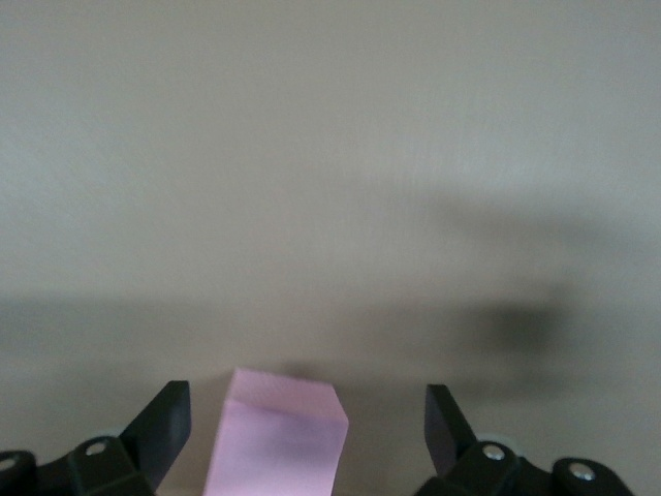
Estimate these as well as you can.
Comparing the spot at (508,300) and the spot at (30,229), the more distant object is the spot at (508,300).
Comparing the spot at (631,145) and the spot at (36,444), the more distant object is the spot at (631,145).
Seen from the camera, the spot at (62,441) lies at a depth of twenty-three centimetres.
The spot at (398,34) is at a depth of twenty-six centimetres.
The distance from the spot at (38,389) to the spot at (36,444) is three centimetres.
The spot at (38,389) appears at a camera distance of twenty-three centimetres.
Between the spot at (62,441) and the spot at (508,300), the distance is twenty-nine centimetres.
